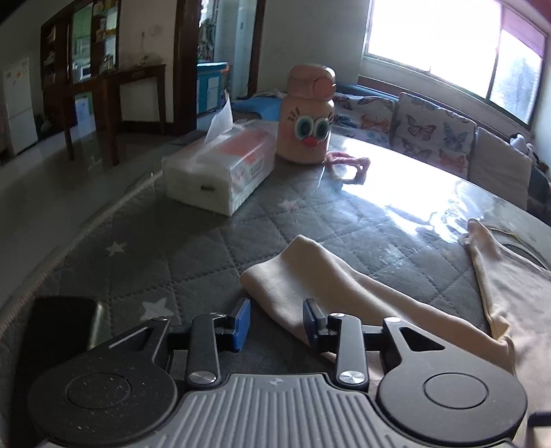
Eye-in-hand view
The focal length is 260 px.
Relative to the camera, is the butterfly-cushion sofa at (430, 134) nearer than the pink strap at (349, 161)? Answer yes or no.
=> No.
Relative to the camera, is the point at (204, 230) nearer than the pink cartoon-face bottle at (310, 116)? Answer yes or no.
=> Yes.
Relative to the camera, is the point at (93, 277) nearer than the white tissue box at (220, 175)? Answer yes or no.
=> Yes.
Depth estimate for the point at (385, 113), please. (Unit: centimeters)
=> Around 147.1 centimeters.
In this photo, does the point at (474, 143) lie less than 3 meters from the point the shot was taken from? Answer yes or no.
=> Yes.
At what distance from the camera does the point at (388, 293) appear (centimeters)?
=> Around 18.1 centimeters.
